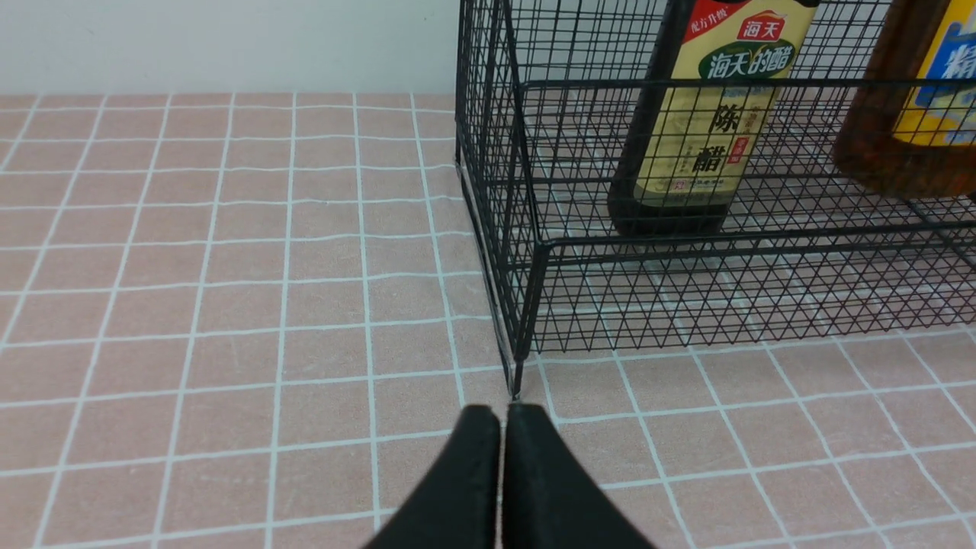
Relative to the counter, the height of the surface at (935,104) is 5 inches.
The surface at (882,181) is 3 inches above the counter.
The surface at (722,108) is 5 inches above the counter.
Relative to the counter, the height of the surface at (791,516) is 0 inches.
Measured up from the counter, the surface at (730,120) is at 5 inches.
